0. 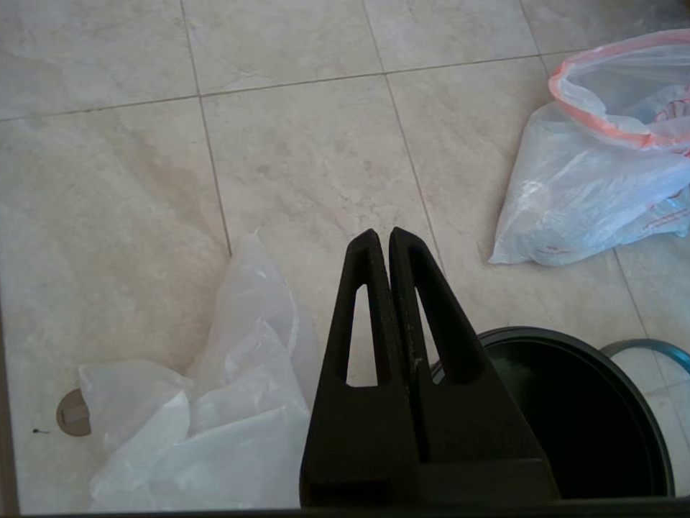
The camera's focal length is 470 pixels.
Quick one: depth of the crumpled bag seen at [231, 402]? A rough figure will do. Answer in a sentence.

The crumpled bag seen at [231, 402] appears at a camera distance of 0.42 m.

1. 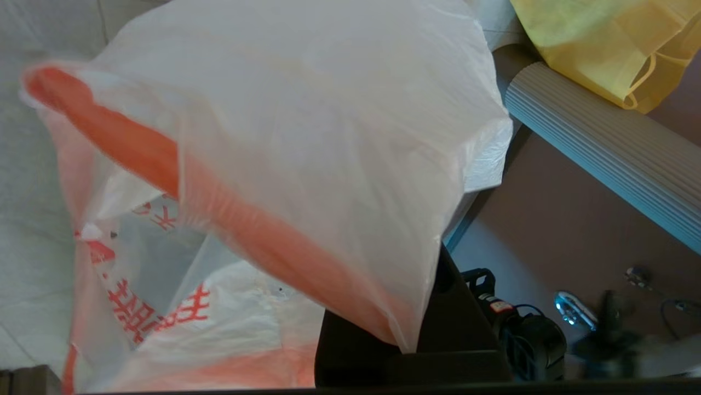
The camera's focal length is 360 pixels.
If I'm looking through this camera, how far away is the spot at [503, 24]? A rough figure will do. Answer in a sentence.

From where the picture was taken, the spot at [503, 24] is about 0.85 m away.

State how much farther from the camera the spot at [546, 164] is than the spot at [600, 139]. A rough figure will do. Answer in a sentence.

Measured from the camera, the spot at [546, 164] sits behind the spot at [600, 139] by 0.46 m.

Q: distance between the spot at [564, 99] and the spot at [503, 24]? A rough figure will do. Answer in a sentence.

Taking depth into account, the spot at [564, 99] and the spot at [503, 24] are 0.24 m apart.

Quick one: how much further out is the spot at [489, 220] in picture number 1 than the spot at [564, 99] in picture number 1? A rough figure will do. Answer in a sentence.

Compared with the spot at [564, 99] in picture number 1, the spot at [489, 220] in picture number 1 is farther from the lens by 0.67 m.

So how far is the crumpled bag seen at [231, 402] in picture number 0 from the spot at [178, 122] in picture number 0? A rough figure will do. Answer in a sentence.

The direct distance between the crumpled bag seen at [231, 402] in picture number 0 and the spot at [178, 122] in picture number 0 works out to 0.47 m.

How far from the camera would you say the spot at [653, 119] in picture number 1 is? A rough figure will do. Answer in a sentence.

From the lens, the spot at [653, 119] in picture number 1 is about 0.72 m away.

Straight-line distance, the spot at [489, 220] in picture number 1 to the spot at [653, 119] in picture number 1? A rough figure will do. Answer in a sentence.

Between the spot at [489, 220] in picture number 1 and the spot at [653, 119] in picture number 1, the distance is 0.76 m.

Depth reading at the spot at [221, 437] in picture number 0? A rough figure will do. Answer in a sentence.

Measured from the camera, the spot at [221, 437] in picture number 0 is 0.40 m away.

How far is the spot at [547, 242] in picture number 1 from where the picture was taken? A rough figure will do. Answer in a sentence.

The spot at [547, 242] in picture number 1 appears at a camera distance of 1.21 m.

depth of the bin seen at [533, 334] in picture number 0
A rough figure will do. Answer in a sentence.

The estimated depth of the bin seen at [533, 334] in picture number 0 from the camera is 0.42 m.

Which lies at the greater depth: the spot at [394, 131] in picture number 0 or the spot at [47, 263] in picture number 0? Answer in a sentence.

Between the spot at [394, 131] in picture number 0 and the spot at [47, 263] in picture number 0, the greater distance from the camera belongs to the spot at [394, 131] in picture number 0.

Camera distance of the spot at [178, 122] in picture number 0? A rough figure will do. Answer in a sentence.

The range from the camera to the spot at [178, 122] in picture number 0 is 0.72 m.

